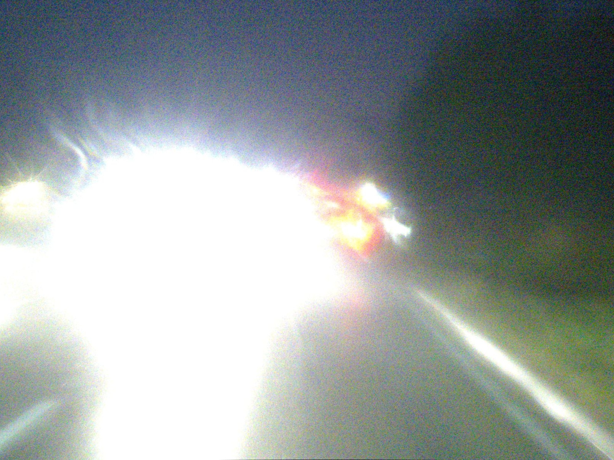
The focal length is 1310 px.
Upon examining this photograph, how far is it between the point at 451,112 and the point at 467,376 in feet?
79.5

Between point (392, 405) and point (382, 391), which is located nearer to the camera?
point (392, 405)

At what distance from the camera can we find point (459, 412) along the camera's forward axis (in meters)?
9.30

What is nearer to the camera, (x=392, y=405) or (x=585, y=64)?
(x=392, y=405)

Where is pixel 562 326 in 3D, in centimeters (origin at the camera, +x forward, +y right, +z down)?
(1289, 251, 94)

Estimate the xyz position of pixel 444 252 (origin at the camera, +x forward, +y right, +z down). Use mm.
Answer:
(29606, 3114, 494)

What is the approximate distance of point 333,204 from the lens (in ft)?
88.9

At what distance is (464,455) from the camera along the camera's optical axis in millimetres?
7856

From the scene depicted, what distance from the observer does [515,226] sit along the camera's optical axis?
33569 millimetres

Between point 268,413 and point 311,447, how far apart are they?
1329 mm

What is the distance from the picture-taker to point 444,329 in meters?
15.2

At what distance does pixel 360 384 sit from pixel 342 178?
16.4m

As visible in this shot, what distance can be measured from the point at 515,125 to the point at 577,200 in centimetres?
248

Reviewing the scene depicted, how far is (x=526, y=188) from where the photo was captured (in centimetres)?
3307

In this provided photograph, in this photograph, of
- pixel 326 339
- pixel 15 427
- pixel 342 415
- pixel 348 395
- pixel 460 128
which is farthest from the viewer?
pixel 460 128

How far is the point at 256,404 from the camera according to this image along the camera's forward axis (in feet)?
32.1

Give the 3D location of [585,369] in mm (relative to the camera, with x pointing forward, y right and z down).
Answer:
(10408, 2208, 1100)

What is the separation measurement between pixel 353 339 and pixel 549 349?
3660 mm

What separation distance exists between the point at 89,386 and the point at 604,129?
20538 millimetres

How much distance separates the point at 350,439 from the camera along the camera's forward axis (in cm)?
823

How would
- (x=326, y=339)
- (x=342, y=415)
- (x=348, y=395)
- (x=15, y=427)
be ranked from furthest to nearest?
(x=326, y=339) > (x=348, y=395) > (x=342, y=415) > (x=15, y=427)

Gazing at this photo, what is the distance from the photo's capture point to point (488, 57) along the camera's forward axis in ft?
100

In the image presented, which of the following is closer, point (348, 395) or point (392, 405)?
point (392, 405)
